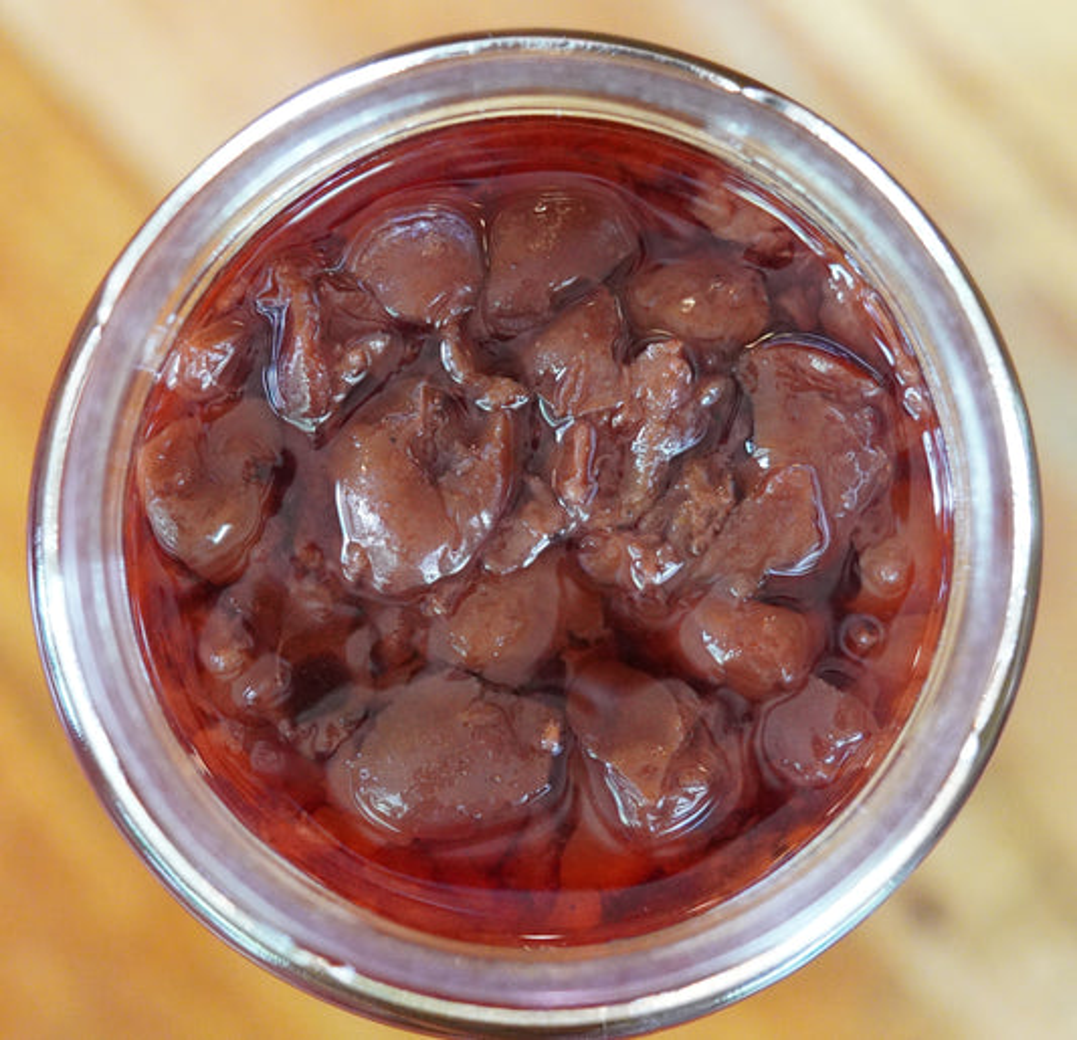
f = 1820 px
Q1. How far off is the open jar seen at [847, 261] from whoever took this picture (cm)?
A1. The open jar seen at [847, 261] has a depth from the camera of 14.6 centimeters.

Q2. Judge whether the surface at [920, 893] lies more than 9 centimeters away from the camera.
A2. Yes.

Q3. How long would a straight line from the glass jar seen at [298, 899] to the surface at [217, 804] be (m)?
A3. The real-world distance between the glass jar seen at [298, 899] and the surface at [217, 804] is approximately 0.010 meters.

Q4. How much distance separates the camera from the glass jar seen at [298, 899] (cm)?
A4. The range from the camera to the glass jar seen at [298, 899] is 13.8 centimeters.

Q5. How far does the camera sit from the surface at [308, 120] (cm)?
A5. From the viewpoint of this photo, the surface at [308, 120] is 14.2 centimeters away.

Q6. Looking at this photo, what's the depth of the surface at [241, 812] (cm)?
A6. The surface at [241, 812] is at a depth of 14.1 centimeters.

